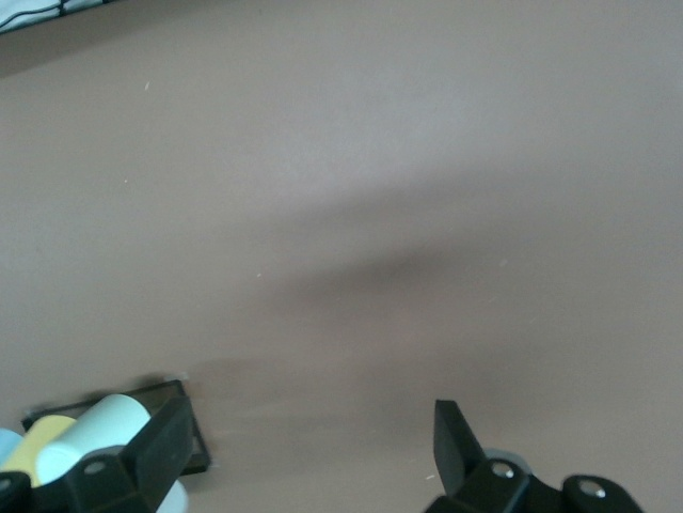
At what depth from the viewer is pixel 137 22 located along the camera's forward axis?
1.456ft

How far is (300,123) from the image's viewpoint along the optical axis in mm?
455

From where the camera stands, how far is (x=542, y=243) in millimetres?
466

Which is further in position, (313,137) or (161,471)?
(313,137)

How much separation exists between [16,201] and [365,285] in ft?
1.419

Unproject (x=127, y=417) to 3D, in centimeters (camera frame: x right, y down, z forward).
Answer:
(-24.0, 17.6, 45.3)

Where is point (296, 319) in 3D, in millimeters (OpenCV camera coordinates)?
(-59, 74, 504)

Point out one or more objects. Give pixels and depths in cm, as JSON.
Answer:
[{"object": "mint cup", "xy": [92, 433], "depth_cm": 39.5}]

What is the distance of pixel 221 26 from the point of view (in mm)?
439

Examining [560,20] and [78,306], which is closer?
[560,20]

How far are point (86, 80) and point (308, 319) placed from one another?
370 millimetres

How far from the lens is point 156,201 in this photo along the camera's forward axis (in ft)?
1.585

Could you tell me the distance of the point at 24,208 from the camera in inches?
19.48

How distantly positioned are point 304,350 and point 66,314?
0.308 meters

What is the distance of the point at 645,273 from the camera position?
46.6cm

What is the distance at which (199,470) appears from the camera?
55.0 centimetres

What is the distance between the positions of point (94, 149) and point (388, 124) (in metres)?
0.340

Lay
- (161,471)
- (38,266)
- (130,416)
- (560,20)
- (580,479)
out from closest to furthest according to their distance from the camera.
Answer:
(580,479) < (161,471) < (560,20) < (130,416) < (38,266)
